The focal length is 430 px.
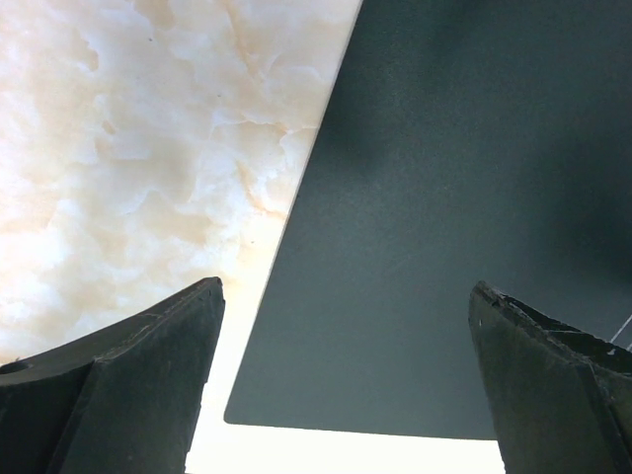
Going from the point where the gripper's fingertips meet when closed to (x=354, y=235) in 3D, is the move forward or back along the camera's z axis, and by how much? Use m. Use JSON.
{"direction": "forward", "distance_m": 0.054}

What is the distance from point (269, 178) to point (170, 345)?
0.302 ft

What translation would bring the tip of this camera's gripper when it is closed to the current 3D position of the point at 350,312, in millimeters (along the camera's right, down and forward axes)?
(9, 21, 78)

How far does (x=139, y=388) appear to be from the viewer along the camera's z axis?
93mm

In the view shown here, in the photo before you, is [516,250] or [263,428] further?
[263,428]

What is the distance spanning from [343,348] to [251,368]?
0.169 feet

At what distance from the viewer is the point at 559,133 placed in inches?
7.50

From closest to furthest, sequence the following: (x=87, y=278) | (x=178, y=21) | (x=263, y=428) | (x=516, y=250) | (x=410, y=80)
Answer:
(x=178, y=21) → (x=410, y=80) → (x=87, y=278) → (x=516, y=250) → (x=263, y=428)

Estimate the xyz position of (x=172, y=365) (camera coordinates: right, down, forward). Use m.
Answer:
(-0.036, 0.032, 0.109)

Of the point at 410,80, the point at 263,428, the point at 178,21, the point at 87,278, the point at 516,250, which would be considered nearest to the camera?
the point at 178,21

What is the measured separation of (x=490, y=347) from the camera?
0.404ft

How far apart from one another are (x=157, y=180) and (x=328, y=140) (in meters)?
0.07

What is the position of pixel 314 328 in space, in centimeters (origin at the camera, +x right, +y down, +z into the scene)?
(0.0, 4.9, 22.8)

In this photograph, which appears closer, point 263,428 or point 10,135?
point 10,135

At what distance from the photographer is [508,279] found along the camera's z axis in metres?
0.23

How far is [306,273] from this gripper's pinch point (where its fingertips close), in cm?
6.2

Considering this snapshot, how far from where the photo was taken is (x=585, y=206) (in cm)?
21.5

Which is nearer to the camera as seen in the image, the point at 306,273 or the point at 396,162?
the point at 396,162

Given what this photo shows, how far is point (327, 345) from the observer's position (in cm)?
23.6

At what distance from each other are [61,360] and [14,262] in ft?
0.43

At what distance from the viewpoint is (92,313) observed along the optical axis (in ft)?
0.67

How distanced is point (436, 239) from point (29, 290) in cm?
18.8

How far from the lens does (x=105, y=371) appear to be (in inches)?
3.14

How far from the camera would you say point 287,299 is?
21.6 cm

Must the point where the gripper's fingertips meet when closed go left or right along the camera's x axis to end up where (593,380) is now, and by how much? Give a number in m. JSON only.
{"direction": "right", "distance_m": 0.039}

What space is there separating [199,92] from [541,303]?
219 millimetres

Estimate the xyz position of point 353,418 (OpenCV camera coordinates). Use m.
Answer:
(0.024, 0.116, 0.272)
